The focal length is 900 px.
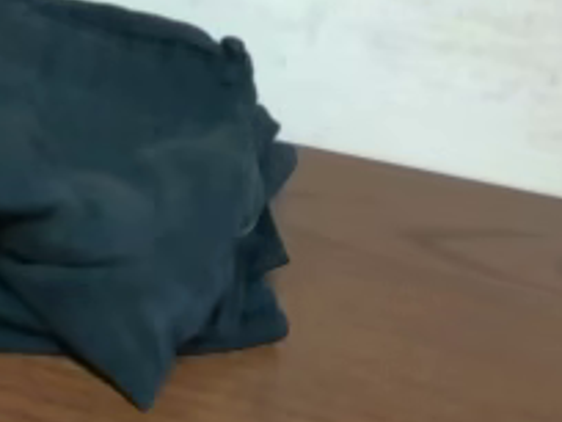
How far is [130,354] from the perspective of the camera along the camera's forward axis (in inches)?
13.79

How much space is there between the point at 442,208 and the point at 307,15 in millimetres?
150

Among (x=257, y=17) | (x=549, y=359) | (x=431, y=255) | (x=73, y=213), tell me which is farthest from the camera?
(x=257, y=17)

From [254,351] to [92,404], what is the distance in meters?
0.089

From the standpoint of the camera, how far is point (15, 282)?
34.4 cm

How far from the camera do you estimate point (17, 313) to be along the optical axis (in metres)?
0.352

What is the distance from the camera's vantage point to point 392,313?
0.473 metres

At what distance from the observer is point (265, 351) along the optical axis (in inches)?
16.24

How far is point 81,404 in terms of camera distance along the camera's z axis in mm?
345

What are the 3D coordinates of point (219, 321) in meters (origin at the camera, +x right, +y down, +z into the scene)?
(-0.028, 0.048, 0.393)

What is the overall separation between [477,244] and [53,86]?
276 millimetres

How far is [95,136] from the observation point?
398 millimetres

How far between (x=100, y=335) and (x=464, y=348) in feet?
0.637

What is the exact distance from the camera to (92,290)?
0.345 m

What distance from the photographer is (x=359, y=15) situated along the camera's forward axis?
1.941ft

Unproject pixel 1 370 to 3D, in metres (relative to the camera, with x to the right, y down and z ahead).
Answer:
(-0.114, 0.065, 0.349)

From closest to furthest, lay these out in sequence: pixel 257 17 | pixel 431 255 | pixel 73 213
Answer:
pixel 73 213 → pixel 431 255 → pixel 257 17

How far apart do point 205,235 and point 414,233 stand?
0.710 feet

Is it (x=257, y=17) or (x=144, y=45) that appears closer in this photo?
(x=144, y=45)

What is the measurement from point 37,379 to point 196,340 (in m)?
0.074

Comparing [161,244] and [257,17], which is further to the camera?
[257,17]

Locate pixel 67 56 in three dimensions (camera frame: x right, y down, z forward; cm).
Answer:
(-11.3, -8.2, 46.5)
